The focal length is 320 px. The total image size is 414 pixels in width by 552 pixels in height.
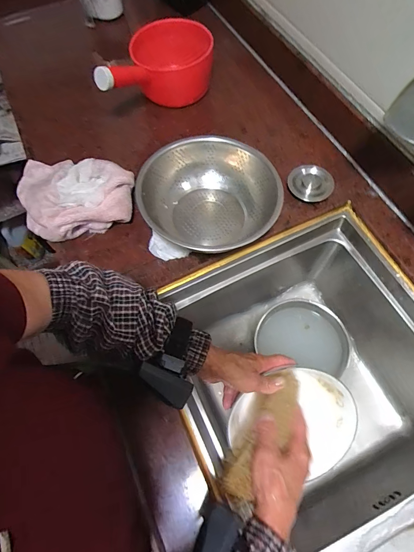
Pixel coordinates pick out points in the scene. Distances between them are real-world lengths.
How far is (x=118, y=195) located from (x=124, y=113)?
0.970ft

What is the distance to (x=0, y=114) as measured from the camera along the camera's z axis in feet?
3.343

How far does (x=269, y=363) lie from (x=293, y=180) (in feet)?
1.196

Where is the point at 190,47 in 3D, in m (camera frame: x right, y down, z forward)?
(-0.040, -0.566, 0.789)

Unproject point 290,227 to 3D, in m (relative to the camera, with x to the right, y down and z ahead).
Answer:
(0.154, -0.090, 0.589)

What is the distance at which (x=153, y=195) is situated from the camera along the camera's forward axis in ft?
1.879

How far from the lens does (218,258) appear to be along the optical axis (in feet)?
1.854

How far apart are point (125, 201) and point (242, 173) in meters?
0.225

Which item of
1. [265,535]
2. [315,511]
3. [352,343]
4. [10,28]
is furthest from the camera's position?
[10,28]

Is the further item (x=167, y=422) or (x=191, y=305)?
(x=191, y=305)

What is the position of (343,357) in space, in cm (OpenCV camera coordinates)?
(25.8, 15.3, 60.0)

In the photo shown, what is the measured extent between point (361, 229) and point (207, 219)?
0.931 ft

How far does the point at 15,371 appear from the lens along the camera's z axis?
0.250 m

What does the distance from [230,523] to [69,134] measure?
0.819 meters

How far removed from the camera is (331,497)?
558mm

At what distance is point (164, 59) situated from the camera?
0.803 meters

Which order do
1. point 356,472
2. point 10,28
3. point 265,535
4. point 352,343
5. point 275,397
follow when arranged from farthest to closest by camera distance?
point 10,28
point 352,343
point 356,472
point 275,397
point 265,535

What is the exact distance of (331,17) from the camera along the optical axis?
103.2 cm

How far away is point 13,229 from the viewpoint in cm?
124.6

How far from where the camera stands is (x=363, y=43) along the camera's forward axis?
1.046m

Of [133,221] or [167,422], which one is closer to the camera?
[167,422]

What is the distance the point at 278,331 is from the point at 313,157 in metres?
0.362
